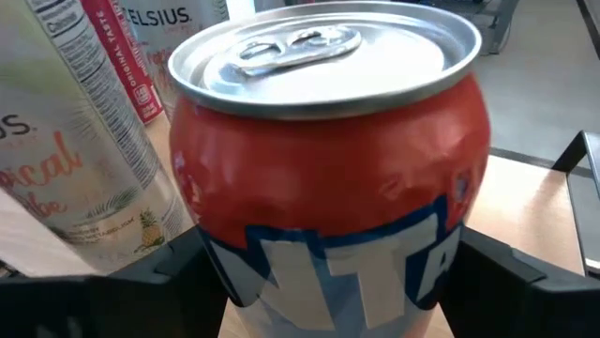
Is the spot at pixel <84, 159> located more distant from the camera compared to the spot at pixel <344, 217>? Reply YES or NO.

YES.

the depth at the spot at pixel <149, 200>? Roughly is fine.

Around 141mm.

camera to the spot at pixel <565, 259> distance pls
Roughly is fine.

Around 160mm.

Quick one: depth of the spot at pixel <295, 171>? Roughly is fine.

Around 52mm.

